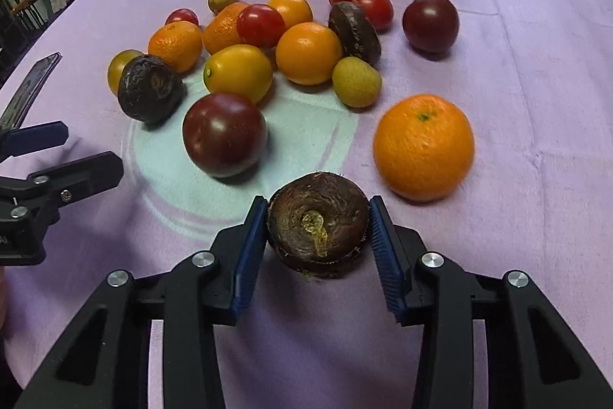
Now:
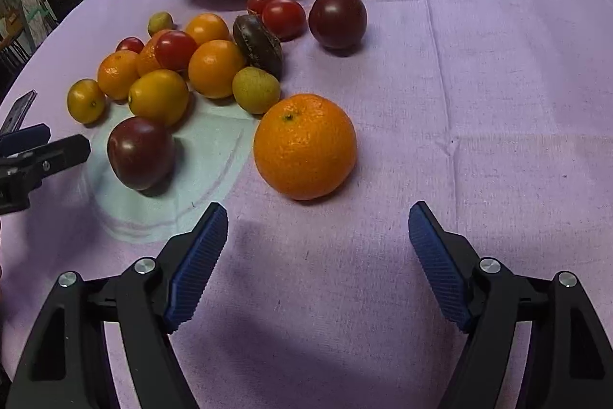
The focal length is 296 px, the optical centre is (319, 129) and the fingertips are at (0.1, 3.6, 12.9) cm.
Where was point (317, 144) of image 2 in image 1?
[456, 147]
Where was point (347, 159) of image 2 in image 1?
[470, 163]
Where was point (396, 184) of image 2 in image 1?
[496, 190]
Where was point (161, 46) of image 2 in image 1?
[248, 19]
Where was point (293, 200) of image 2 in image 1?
[403, 199]
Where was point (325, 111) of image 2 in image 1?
[457, 115]
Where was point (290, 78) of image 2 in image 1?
[386, 74]
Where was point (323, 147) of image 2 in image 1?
[460, 151]
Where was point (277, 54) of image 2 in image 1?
[379, 49]
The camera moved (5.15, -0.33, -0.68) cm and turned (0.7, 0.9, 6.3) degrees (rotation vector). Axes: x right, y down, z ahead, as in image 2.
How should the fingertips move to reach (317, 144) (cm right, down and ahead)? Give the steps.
In image 1: (456, 147)
Lens distortion: small
With the camera's turn undone = (456, 147) rotated by (-0.7, -0.9, -6.3) degrees = (452, 136)
Parallax in x = 452 - 317 = 135 px
Pixels from centre = 452 - 319 = 133 px
Depth = (focal length × move right - pixels from centre × move ahead) / parallax = (296 × 5.15 - 133 × (-0.68)) / 135 = (1524.4 - (-90.44)) / 135 = 1614.84 / 135 = 12.0 cm
Right of the camera = (x - centre x) × depth / focal length = (317 - 319) × 12.0 / 296 = -0.1 cm
Down from the camera = (y - centre y) × depth / focal length = (144 - 129) × 12.0 / 296 = 0.6 cm
From the fingertips = (right, down, depth) - fingertips = (-0.1, 0.6, 12.0) - (0.1, 3.6, 12.9) = (-0.2, -3.0, -0.9) cm
Between the fingers? no
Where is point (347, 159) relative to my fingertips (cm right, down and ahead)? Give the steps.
In image 1: (470, 163)
Lens distortion: too large to triangulate
Depth ≈ 11.8 cm
Right of the camera = (x - centre x) × depth / focal length = (347 - 319) × 11.8 / 296 = 1.1 cm
Down from the camera = (y - centre y) × depth / focal length = (159 - 129) × 11.8 / 296 = 1.2 cm
From the fingertips = (right, down, depth) - fingertips = (1.1, 1.2, 11.8) - (0.1, 3.6, 12.9) = (1.0, -2.4, -1.1) cm
Between the fingers? no
